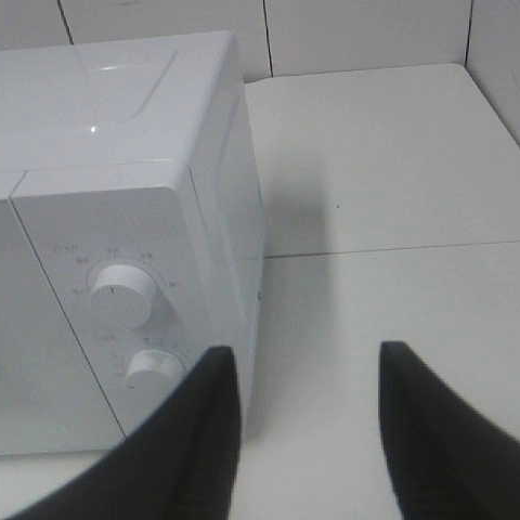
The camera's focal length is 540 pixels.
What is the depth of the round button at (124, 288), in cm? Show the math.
Physical span ≈ 4.0 cm
Edges: (112, 326), (132, 265)
Apparent span = √((132 - 112)² + (326 - 265)²) = 64 px
Distance = focal length × physical span / apparent span = 540 × 4.0 / 64 = 33.8 cm
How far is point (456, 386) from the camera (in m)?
0.458
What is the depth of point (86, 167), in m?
0.310
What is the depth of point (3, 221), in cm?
29.7
